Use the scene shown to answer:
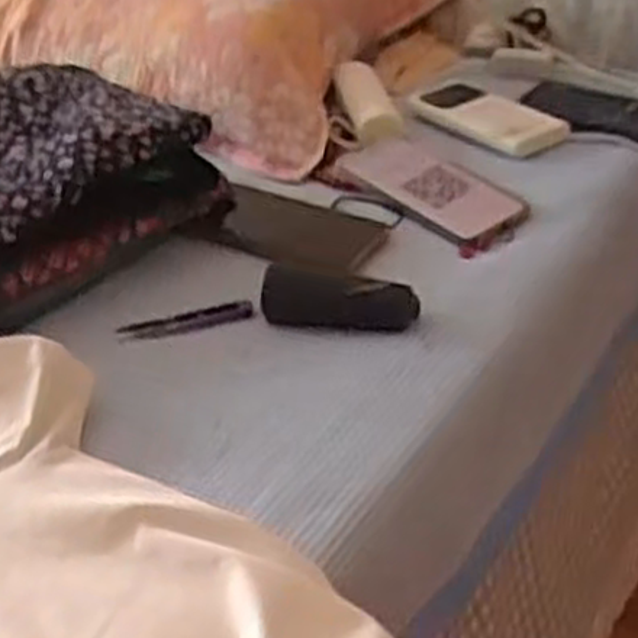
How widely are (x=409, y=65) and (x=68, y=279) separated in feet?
1.681

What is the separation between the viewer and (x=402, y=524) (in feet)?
2.328

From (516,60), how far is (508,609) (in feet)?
1.922

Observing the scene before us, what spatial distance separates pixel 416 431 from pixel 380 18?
0.616 metres

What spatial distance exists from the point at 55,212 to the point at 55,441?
0.204m

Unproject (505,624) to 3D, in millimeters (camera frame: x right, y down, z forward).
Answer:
(133, 221, 805)

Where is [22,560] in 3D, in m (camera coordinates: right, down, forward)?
(-0.164, 0.134, 0.585)

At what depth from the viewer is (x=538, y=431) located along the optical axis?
2.773 feet

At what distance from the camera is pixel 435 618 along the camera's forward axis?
73.2 cm

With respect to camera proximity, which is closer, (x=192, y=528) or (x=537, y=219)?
(x=192, y=528)

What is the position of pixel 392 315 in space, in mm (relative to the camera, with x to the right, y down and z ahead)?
(51, -2, 788)

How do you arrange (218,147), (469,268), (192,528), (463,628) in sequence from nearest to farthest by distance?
(192,528) → (463,628) → (469,268) → (218,147)

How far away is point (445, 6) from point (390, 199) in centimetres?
37.7

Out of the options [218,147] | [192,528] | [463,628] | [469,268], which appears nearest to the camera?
[192,528]

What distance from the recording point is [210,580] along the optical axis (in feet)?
1.846

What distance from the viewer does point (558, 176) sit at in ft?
3.188

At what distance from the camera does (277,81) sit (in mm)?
1034

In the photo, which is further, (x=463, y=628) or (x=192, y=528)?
(x=463, y=628)

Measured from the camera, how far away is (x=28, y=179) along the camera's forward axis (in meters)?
0.806

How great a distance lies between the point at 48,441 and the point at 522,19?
0.763 meters

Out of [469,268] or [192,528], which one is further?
[469,268]

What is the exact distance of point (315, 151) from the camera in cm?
100.0

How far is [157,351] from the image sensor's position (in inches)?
30.42
